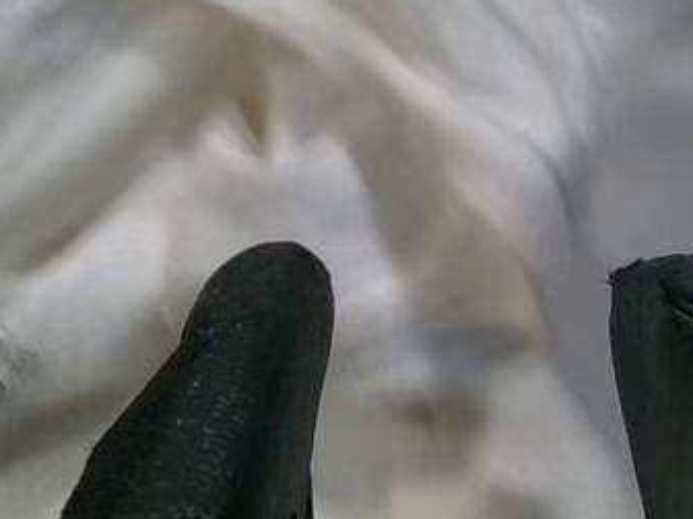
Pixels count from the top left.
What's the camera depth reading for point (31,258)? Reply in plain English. Close to 172 mm.
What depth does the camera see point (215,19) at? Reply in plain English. Maybe 161 mm.
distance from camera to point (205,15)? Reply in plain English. It's 161 mm away.
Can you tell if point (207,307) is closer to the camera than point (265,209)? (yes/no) yes
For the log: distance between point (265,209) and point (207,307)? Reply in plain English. I get 68 mm.
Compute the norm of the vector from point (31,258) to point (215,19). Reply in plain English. approx 60 mm
